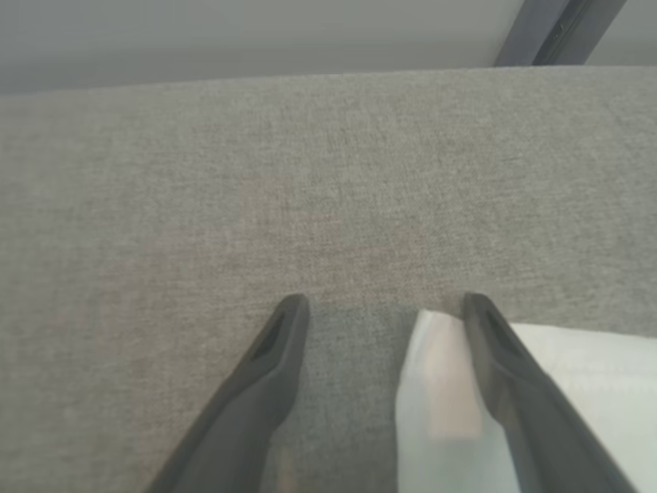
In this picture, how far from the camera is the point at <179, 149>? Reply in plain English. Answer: Seen from the camera, the point at <179, 149> lies at a depth of 4.8 in.
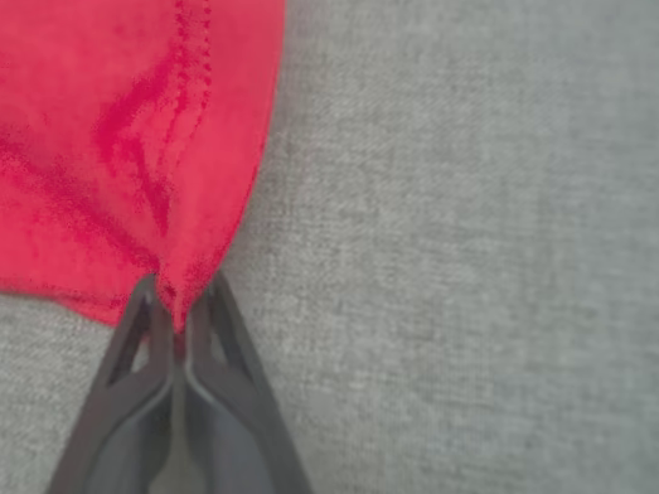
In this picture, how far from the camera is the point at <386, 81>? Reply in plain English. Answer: Seen from the camera, the point at <386, 81> lies at a depth of 5.0 in.
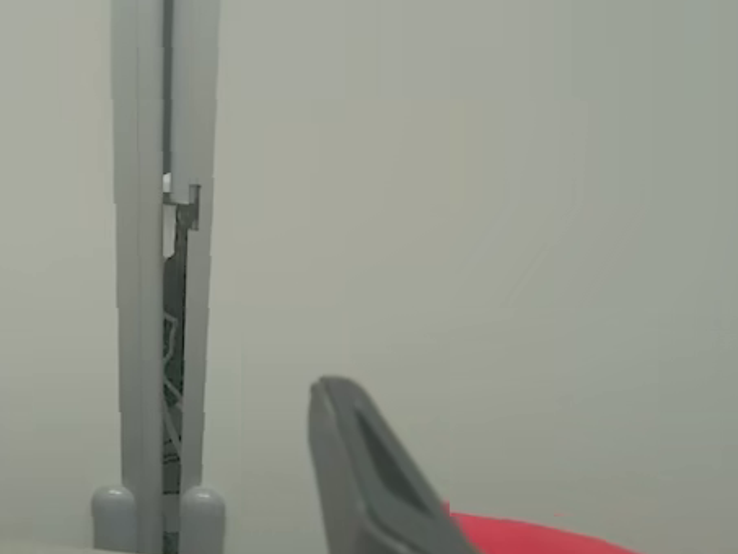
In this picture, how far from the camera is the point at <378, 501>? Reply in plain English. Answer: Seen from the camera, the point at <378, 501> lies at a depth of 3.5 in.
